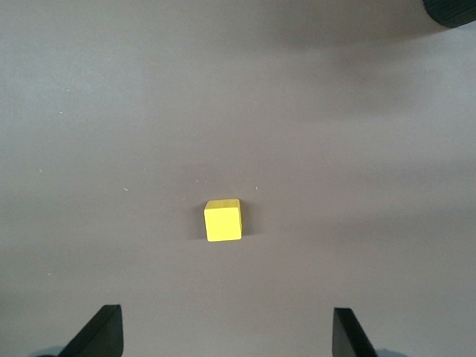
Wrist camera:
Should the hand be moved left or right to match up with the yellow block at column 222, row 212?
left

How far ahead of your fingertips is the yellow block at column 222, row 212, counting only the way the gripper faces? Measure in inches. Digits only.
13.5

